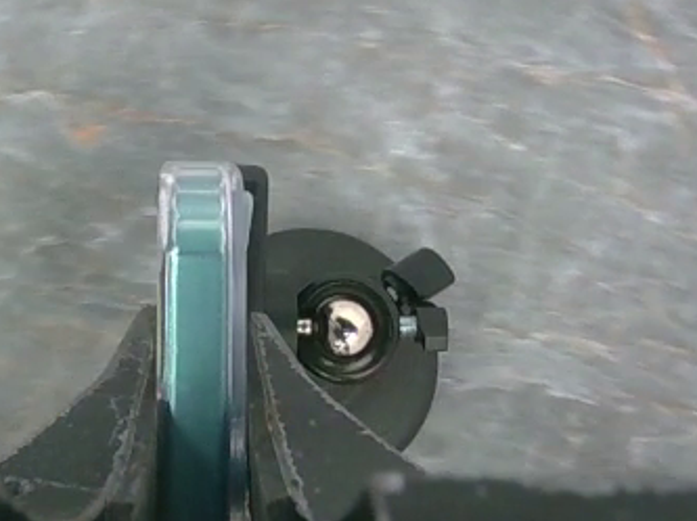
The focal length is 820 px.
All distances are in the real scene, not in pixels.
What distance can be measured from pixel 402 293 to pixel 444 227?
0.138 ft

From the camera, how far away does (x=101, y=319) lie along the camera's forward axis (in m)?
0.365

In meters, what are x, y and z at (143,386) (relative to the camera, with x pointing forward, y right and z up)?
(0.104, -0.026, -0.016)

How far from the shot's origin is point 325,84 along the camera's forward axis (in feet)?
1.303

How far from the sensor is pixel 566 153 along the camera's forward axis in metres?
0.401

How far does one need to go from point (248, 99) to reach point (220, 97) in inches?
0.52

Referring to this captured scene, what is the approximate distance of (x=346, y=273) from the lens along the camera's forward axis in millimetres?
366

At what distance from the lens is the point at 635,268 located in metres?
0.393

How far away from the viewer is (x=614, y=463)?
1.233 feet

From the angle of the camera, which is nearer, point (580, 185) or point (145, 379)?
point (145, 379)

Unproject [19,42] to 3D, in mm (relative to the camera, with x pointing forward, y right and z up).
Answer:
(387, -165, 110)

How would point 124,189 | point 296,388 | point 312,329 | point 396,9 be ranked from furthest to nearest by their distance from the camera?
point 396,9 > point 124,189 > point 312,329 > point 296,388

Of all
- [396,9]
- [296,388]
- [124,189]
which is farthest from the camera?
[396,9]

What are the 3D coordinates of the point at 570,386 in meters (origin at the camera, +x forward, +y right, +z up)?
(0.380, 0.095, -0.054)

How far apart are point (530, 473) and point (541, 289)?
80 mm

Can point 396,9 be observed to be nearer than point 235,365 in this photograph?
No

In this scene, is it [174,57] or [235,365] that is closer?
[235,365]

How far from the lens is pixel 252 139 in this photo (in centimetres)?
38.9

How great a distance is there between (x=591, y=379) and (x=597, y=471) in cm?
3.9

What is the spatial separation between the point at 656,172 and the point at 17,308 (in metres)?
0.303

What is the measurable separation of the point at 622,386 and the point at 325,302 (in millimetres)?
136

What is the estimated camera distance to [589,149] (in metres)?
0.403

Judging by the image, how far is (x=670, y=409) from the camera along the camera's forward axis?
383 mm
